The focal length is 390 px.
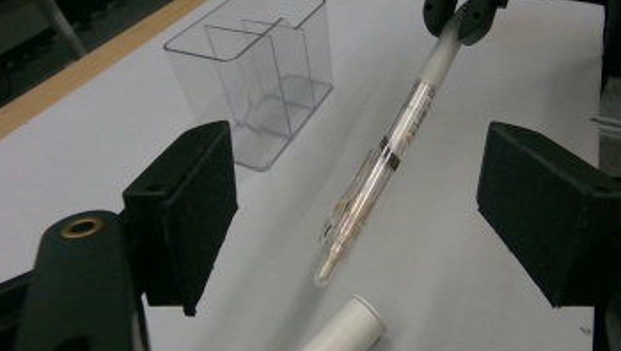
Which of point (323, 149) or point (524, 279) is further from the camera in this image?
point (323, 149)

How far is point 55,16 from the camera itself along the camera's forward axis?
1649 millimetres

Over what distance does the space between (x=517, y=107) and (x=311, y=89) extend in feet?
0.59

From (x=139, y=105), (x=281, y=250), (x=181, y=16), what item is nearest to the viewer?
(x=281, y=250)

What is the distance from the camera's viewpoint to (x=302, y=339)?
0.722 feet

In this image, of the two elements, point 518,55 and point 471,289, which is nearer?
point 471,289

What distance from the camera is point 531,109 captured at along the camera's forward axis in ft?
1.04

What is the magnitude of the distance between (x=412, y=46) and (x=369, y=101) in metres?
0.10

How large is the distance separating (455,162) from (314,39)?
15.0 centimetres

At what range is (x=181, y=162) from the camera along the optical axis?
8.6cm

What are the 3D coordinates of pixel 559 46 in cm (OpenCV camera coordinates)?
(25.4, -13.1, 37.4)

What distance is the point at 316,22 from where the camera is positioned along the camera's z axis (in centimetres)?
31.0

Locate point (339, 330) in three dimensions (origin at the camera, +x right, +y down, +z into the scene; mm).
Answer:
(15, 79, 198)

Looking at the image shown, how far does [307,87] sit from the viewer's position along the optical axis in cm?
32.9

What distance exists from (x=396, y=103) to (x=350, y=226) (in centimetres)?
22.5

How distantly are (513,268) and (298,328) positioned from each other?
0.437ft

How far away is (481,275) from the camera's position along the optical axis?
228mm

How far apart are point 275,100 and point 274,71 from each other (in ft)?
0.07

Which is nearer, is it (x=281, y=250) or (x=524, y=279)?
(x=524, y=279)

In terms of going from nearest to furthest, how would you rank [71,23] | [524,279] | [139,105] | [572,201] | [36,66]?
[572,201] < [524,279] < [139,105] < [36,66] < [71,23]

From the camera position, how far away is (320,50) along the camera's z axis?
1.077 feet

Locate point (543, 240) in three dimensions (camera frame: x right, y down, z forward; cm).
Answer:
(5.1, 1.4, 8.2)

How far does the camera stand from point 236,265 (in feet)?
0.85
